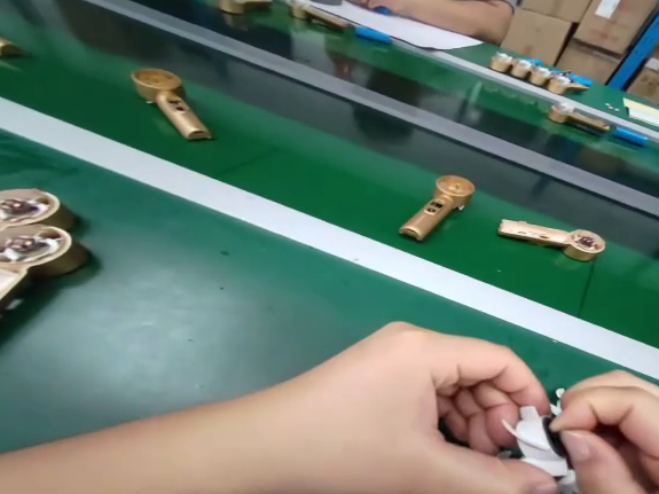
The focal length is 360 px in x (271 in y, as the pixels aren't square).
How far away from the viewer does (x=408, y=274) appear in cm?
30.5

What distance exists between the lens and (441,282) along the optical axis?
295 millimetres

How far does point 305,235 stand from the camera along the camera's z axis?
13.20 inches

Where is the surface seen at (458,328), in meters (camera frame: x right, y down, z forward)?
(0.100, 0.087, 0.266)

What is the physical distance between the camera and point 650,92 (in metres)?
1.640

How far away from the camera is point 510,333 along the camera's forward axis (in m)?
0.256

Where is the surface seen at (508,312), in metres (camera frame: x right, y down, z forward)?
(0.146, 0.072, 0.267)

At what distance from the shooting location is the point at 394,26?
2.936ft

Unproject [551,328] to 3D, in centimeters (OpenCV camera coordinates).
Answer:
(18.1, 9.1, 25.4)

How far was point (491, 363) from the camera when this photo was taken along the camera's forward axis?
132 mm

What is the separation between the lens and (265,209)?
359mm

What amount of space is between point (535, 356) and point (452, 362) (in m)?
0.166

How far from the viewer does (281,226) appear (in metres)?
0.343
